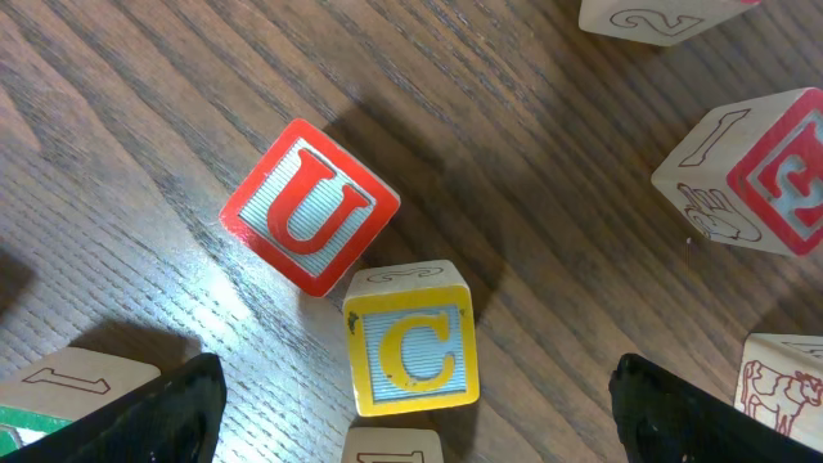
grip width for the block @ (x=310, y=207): 2.9 cm
